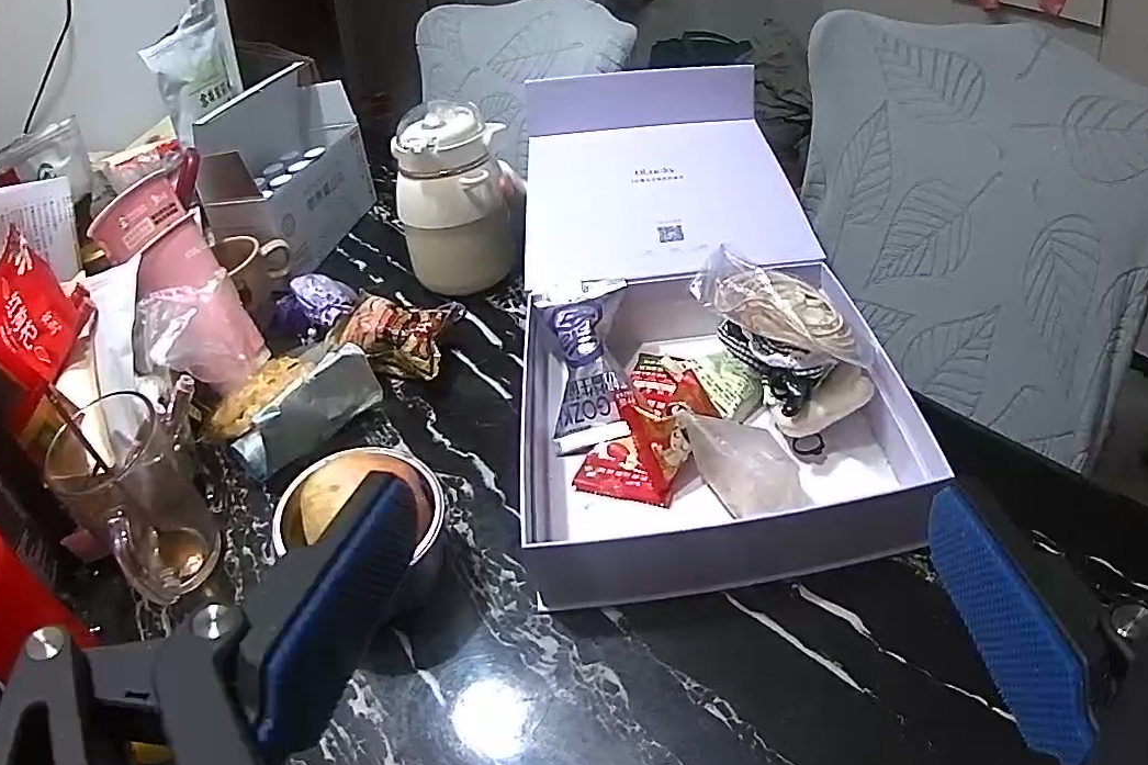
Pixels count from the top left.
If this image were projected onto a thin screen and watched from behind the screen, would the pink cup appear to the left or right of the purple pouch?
right
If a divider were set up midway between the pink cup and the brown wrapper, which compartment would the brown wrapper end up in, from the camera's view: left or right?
right
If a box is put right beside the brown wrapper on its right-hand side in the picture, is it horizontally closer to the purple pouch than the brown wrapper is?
yes
